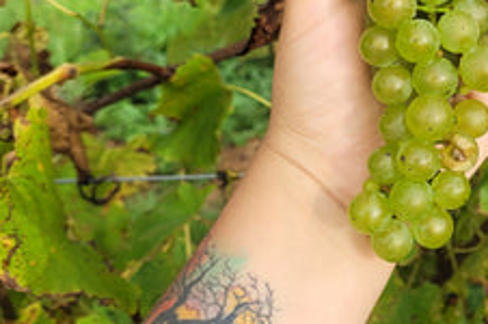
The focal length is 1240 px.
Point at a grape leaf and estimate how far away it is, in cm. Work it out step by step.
Location: (31, 225)
Edge pixels: (1, 176), (126, 305)
Size in pixels = √((126 - 1)² + (305 - 176)²) = 180 px
True size ≈ 7.6 cm
Depth = focal length · true size / size in pixels = 1240 · 7.6 / 180 = 52.4 cm
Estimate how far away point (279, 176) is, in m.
0.48
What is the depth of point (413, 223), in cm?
44.7
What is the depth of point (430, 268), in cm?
70.6
